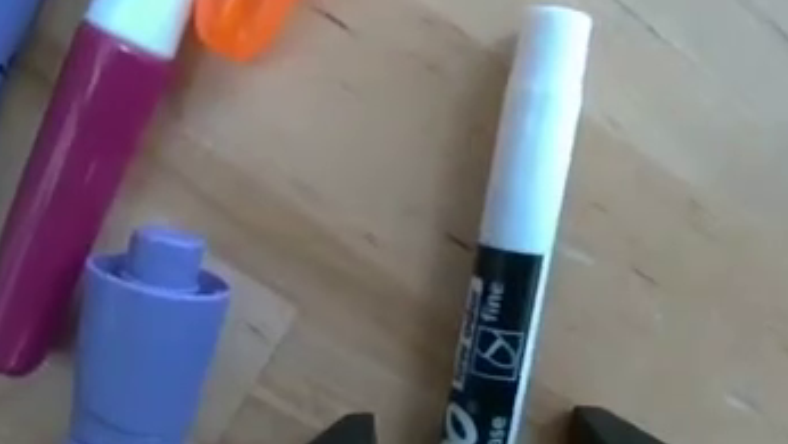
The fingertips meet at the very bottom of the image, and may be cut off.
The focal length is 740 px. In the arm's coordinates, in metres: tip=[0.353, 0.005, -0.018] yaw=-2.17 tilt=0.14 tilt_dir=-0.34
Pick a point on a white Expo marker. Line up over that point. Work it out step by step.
White Expo marker: at (495, 335)
Where the gripper would land: (482, 438)
Offset right in the picture: about 0.000 m
Offset up in the picture: about 0.019 m
Picture right, in the arm's axes = (cos(yaw), sin(yaw)) = (cos(-2.17), sin(-2.17)) = (-0.564, -0.826)
Picture up, in the arm's axes = (-sin(yaw), cos(yaw)) = (0.826, -0.564)
Move = offset right * picture right + offset up * picture up = 0.000 * (-0.564, -0.826) + 0.019 * (0.826, -0.564) = (0.016, -0.011) m
Target = tip + move = (0.353, 0.005) + (0.016, -0.011) = (0.369, -0.006) m
Length of the move = sqrt(0.016^2 + (-0.011)^2) = 0.019 m
Lined up before the move (within 0.02 m)? 0.019 < 0.02, so yes
